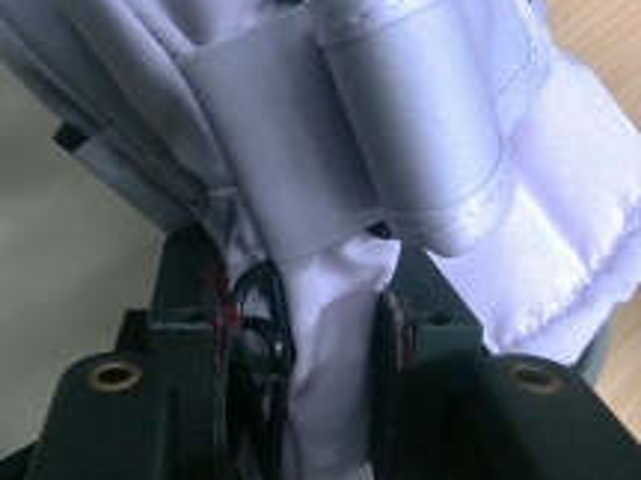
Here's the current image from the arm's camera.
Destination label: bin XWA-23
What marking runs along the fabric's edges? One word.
Stitching
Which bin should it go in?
It should go in bin XWA-23.
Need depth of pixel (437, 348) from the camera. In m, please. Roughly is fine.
0.08 metres
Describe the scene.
Two dark gripper jaws reach in from the bottom of the view, with pale lavender-grey fabric between them. The fabric is gathered and folded, with a wide band across it. A light wood-look surface shows on the right and a plain greyish area on the left.
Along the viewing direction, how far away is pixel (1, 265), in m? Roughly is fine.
0.20 metres
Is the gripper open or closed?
Partly open, around the fabric
